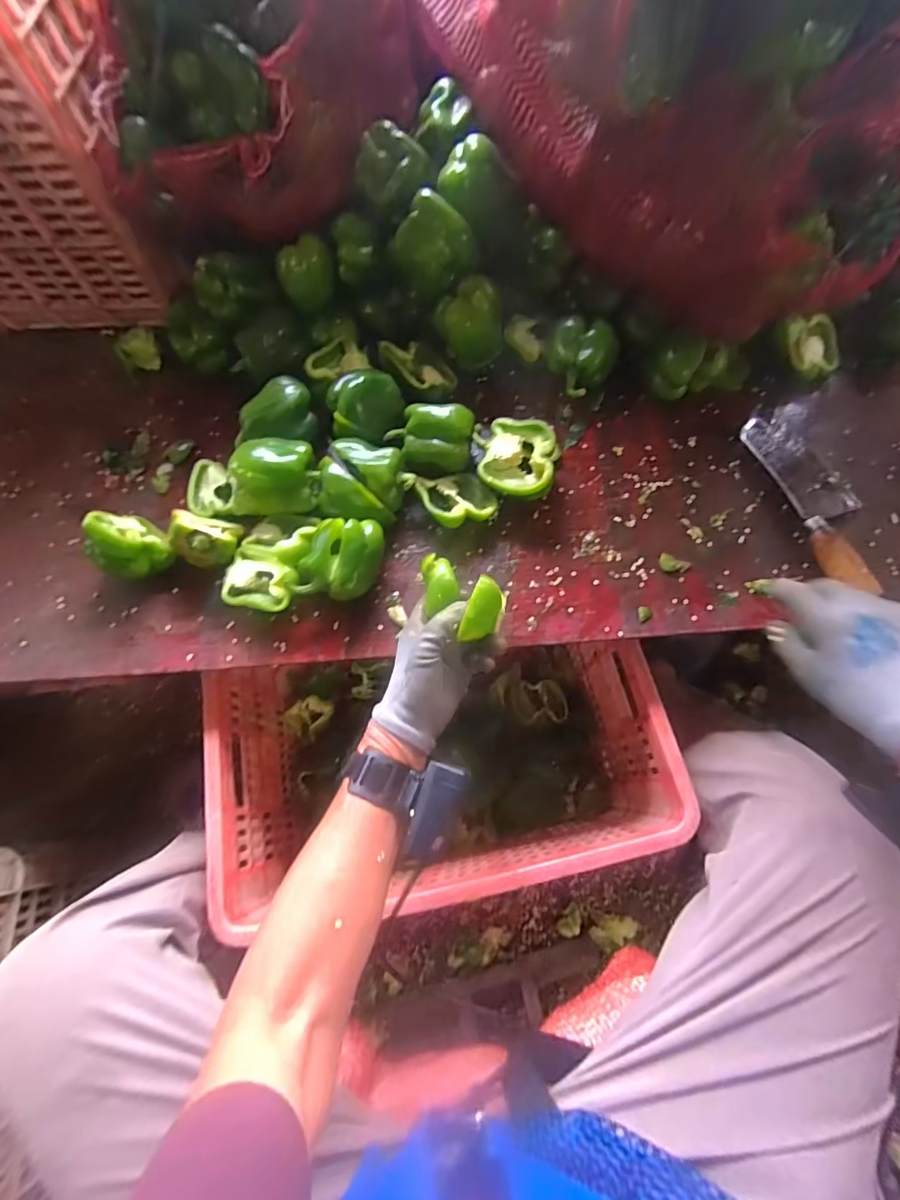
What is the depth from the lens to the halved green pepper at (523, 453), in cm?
55.6
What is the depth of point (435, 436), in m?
0.553
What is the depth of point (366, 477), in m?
0.521
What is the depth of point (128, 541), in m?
0.502
